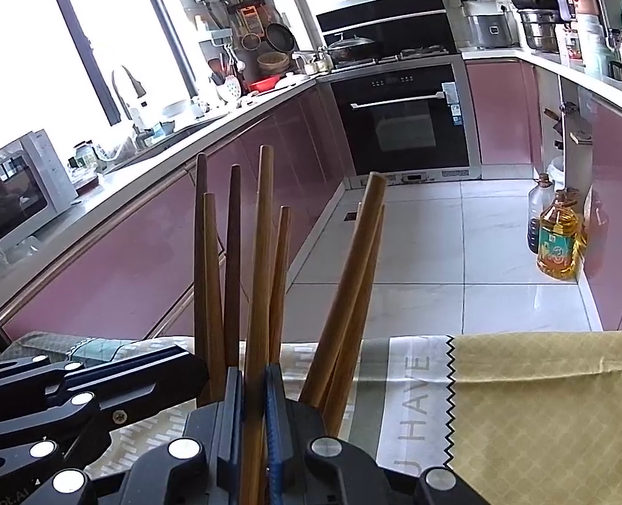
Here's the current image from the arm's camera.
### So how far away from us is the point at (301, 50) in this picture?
approximately 95 inches

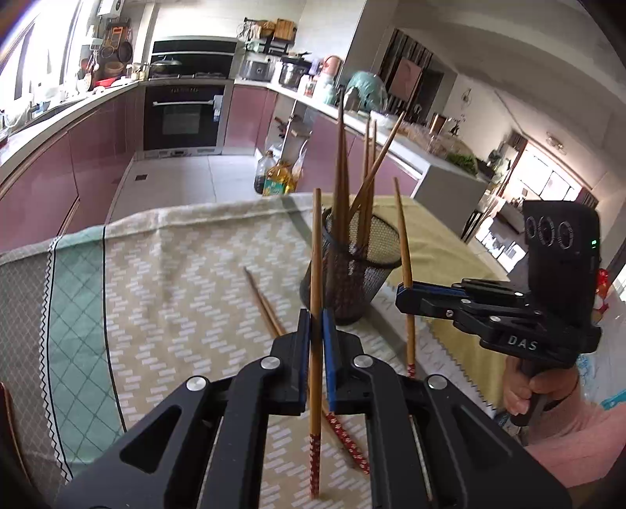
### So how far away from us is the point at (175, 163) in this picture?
approximately 72 inches

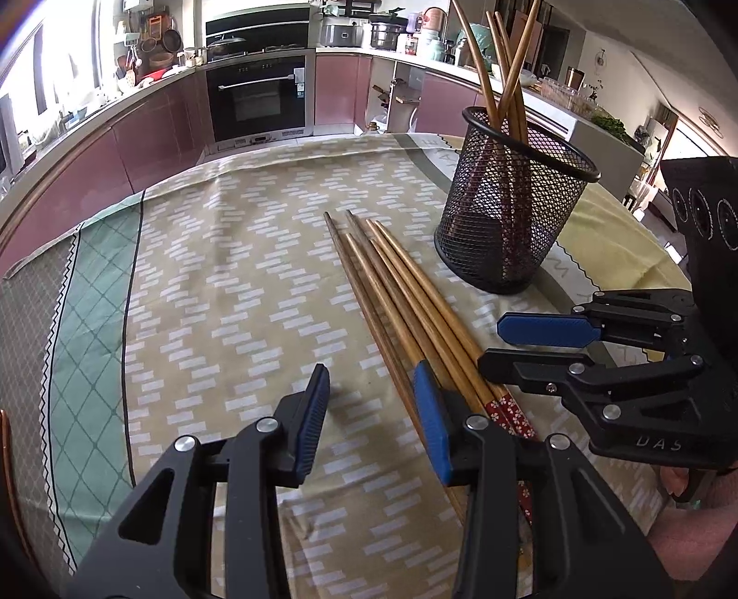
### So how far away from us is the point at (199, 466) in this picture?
approximately 2 inches

